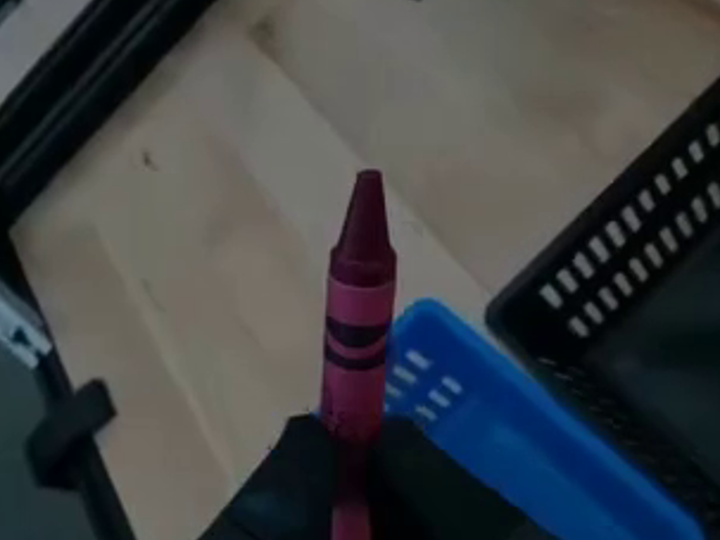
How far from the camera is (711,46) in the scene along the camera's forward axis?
12.08 inches

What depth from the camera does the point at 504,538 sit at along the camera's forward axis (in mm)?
69

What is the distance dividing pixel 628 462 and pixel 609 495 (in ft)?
0.120

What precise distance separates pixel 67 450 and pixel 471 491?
0.347 metres

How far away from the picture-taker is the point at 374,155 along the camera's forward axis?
1.189 feet

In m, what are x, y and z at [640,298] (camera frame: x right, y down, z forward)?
(0.096, 0.010, 0.280)

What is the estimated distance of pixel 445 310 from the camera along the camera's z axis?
253 mm

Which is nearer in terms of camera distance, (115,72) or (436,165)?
(436,165)

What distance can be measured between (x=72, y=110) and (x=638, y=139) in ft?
1.067

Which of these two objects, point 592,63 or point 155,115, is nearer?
point 592,63

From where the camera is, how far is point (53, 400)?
1.321ft

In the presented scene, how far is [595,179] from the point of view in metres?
0.308

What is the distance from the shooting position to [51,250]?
45.1cm

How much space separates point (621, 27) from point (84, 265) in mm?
298

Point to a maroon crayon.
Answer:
[348, 331]

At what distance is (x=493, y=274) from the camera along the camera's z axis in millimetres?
313

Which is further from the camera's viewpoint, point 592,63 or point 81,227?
point 81,227

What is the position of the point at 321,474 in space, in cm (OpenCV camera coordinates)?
(-0.4, 2.2, 8.2)
